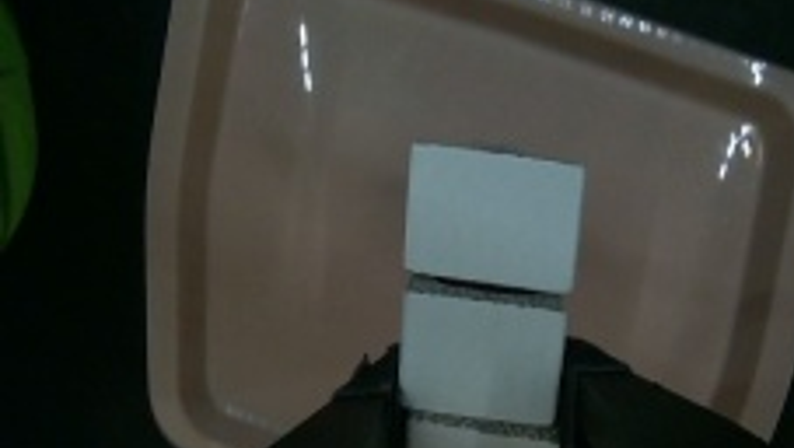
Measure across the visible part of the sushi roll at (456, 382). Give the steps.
True span ≈ 3.3 cm
Edge pixels: (401, 379), (555, 390)
Apparent span = √((555 − 401)² + (390 − 379)²) = 154 px
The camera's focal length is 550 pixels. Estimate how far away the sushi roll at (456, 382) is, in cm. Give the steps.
Depth = focal length × true span / apparent span = 550 × 3.3 / 154 = 11.8 cm
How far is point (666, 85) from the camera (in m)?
0.177
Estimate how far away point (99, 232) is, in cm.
21.3
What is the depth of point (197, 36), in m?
0.187
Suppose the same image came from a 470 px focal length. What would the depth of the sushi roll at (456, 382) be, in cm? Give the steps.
Depth = focal length × true span / apparent span = 470 × 3.3 / 154 = 10.1 cm
